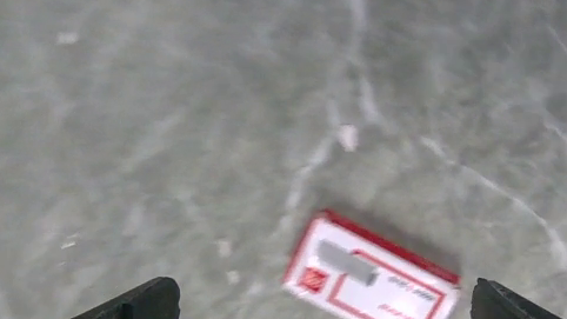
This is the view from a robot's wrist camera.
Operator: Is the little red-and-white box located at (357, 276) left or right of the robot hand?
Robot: right
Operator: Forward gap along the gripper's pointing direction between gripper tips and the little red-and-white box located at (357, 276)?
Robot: 4.5 cm
